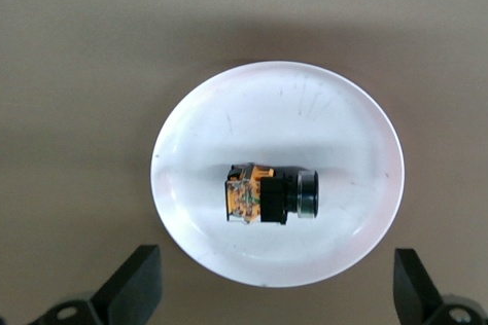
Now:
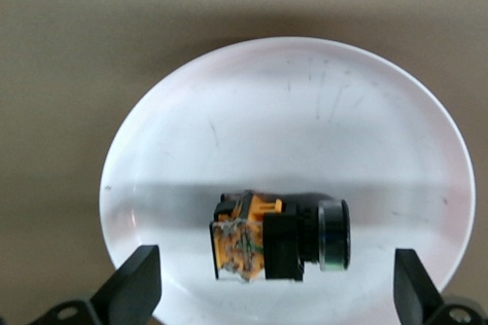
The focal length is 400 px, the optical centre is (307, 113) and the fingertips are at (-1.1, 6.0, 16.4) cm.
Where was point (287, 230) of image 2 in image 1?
[276, 189]
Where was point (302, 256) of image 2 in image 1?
[286, 207]
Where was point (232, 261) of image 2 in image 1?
[238, 209]
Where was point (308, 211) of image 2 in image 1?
[291, 177]
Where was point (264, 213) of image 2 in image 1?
[261, 177]
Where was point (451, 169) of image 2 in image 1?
[391, 153]
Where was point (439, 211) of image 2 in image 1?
[382, 182]
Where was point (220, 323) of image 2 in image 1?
[227, 258]
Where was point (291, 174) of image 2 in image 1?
[280, 152]
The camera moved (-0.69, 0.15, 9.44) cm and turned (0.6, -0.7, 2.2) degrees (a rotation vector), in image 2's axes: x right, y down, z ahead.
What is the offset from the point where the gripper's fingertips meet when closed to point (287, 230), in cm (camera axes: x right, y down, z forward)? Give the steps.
Match in image 1: (276, 189)
Lens distortion: small
Without the rotation = (276, 189) rotated by (-0.6, 0.7, -2.2) degrees = (284, 194)
Shift in y = 194 - 230 = -36 px
Pixels from centre = 194 - 113 = 81 px
Depth = (focal length * move down - pixels from centre * move ahead) / shift = (400 * 0.15 - 81 * 9.44) / (-36) = (60 - 764.64) / (-36) = -704.64 / (-36) = 19.6 cm
Right of the camera = (x - centre x) * depth / focal length = (287 - 307) * 19.6 / 400 = -1.0 cm
Down from the camera = (y - centre y) * depth / focal length = (230 - 113) * 19.6 / 400 = 5.7 cm
Offset = (right, down, depth) - fingertips = (-1.0, 5.7, 19.6) - (-1.1, 6.0, 16.4) = (0.1, -0.3, 3.2) cm
Between the fingers? no
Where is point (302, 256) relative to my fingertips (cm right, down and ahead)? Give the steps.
Match in image 1: (286, 207)
Lens distortion: small
Without the rotation = (286, 207) rotated by (-0.6, 0.7, -2.2) degrees = (295, 212)
Shift in y = 212 - 256 = -44 px
Pixels from centre = 212 - 113 = 99 px
Depth = (focal length * move down - pixels from centre * move ahead) / shift = (400 * 0.15 - 99 * 9.44) / (-44) = (60 - 934.56) / (-44) = -874.56 / (-44) = 19.9 cm
Right of the camera = (x - centre x) * depth / focal length = (302 - 307) * 19.9 / 400 = -0.2 cm
Down from the camera = (y - centre y) * depth / focal length = (256 - 113) * 19.9 / 400 = 7.1 cm
Offset = (right, down, depth) - fingertips = (-0.2, 7.1, 19.9) - (-1.1, 6.0, 16.4) = (0.9, 1.1, 3.5) cm
Between the fingers? no
